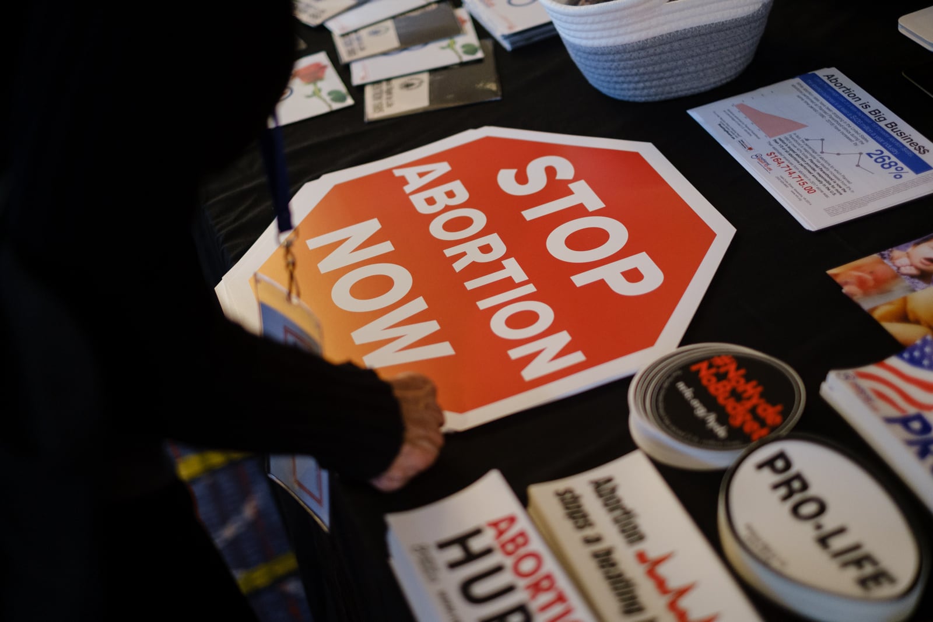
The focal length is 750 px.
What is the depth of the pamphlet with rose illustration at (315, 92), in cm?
121.8
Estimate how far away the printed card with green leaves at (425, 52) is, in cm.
124.2
